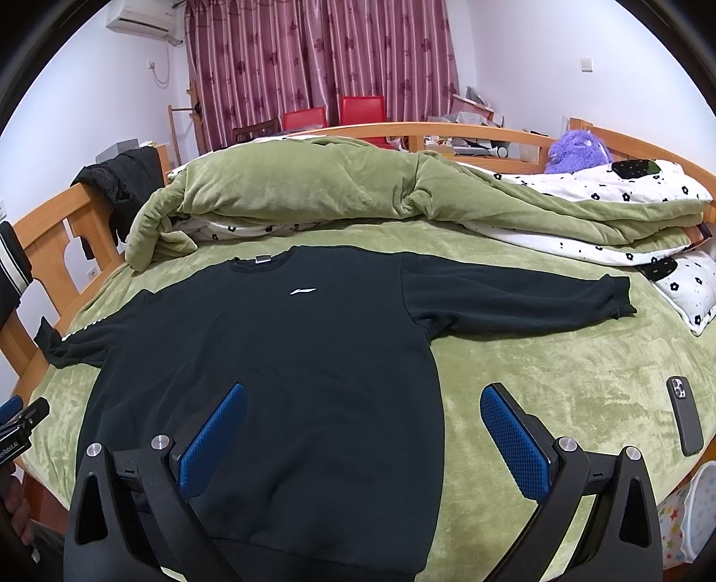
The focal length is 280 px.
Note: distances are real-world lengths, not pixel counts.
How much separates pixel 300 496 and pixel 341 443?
0.07 metres

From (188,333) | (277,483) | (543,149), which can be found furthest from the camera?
(543,149)

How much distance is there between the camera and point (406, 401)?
0.29 metres

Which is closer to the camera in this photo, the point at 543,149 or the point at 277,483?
the point at 277,483

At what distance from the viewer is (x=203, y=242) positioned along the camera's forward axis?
765 mm

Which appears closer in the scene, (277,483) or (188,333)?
(277,483)

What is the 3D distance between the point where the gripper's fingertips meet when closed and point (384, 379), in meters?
0.20

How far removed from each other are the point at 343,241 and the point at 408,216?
201 mm

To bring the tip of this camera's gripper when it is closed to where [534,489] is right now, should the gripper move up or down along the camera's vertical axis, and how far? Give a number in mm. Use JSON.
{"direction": "down", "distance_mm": 19}

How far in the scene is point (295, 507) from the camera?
19.7 centimetres

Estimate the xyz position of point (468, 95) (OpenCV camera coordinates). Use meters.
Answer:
(0.845, -1.690, 1.629)

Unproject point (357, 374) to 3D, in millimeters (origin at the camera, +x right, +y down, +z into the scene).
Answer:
(-8, 84, 327)

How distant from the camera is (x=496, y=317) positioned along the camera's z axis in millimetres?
366

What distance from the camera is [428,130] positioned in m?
0.91

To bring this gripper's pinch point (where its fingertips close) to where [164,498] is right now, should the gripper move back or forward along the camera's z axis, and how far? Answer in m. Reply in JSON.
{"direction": "back", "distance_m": 0.087}

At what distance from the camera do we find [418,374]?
316mm

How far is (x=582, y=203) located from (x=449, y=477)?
2.355ft

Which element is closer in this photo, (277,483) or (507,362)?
(277,483)

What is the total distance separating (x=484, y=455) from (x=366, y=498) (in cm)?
12.5

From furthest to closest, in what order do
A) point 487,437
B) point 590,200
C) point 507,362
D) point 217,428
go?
point 590,200 > point 507,362 > point 487,437 > point 217,428

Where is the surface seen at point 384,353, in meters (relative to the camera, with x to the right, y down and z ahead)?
(0.026, 0.062, 0.349)

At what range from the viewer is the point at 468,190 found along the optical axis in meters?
0.60

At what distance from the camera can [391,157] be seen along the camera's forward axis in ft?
2.22

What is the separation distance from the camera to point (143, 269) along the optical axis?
0.67 m

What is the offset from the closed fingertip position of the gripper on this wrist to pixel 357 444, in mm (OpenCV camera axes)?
(-7, 104, 124)

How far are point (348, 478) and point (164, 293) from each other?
57.2 centimetres

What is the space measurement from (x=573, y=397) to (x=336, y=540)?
31.0 centimetres
